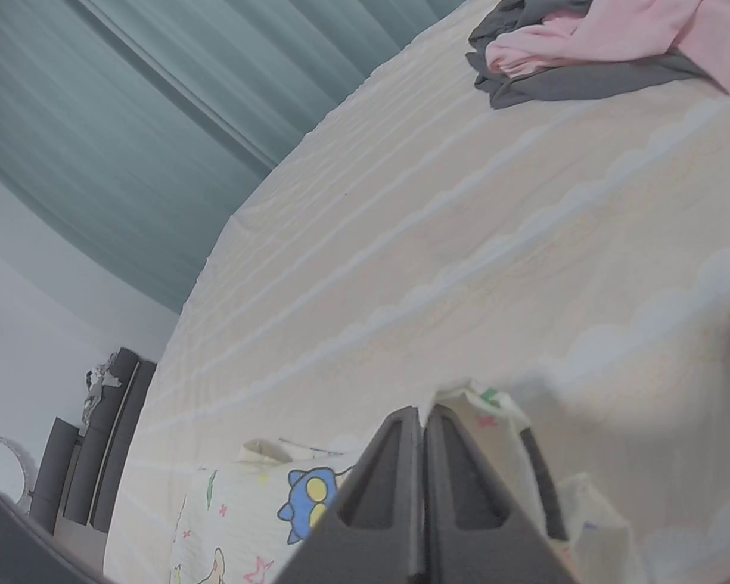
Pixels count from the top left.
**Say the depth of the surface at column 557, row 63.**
16.4 cm

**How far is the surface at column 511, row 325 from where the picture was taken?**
13.4 cm

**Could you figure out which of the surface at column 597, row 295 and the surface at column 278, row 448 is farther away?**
the surface at column 278, row 448

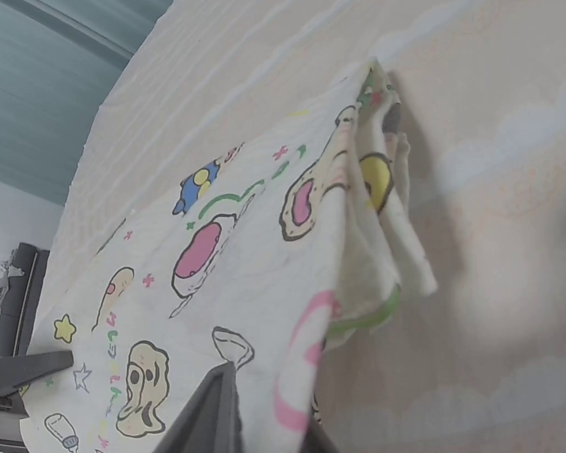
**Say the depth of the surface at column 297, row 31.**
19.4 cm

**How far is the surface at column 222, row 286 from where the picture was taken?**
9.5 cm

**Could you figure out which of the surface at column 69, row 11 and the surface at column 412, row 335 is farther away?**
the surface at column 69, row 11

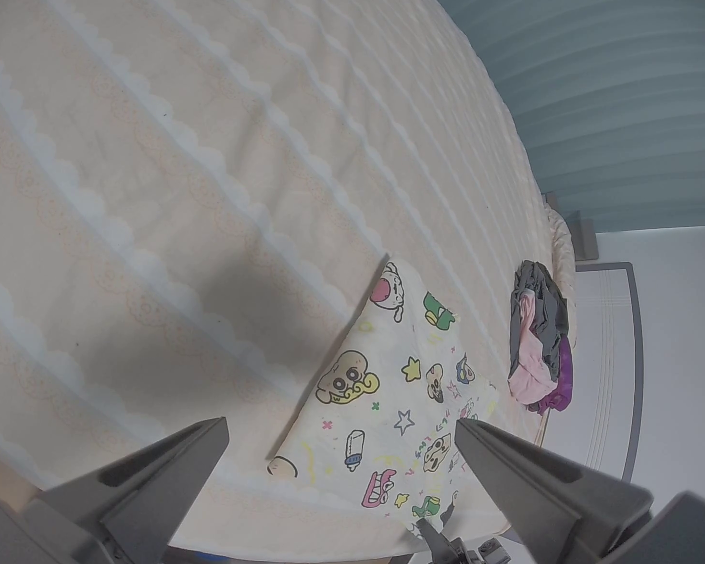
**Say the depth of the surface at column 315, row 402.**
16.4 cm

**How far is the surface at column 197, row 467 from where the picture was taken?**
6.3 cm

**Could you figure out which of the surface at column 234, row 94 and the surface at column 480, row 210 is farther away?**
the surface at column 480, row 210

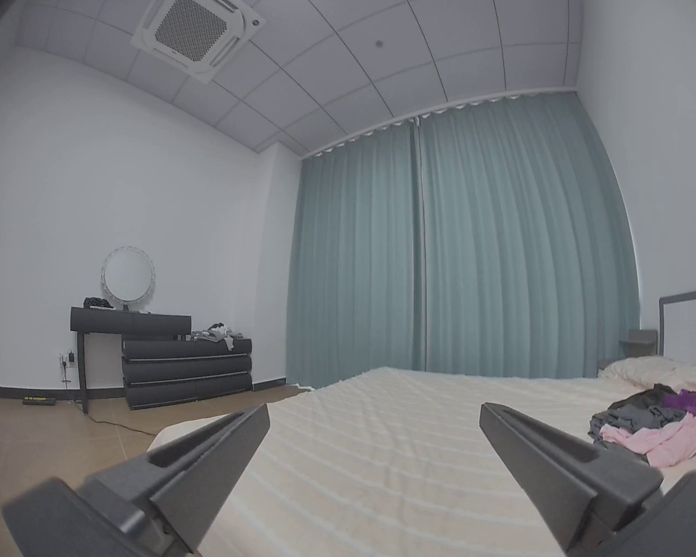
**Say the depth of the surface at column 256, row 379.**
221.6 cm

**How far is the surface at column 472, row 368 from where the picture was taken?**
150.4 cm

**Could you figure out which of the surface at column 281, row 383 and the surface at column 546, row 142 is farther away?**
the surface at column 281, row 383

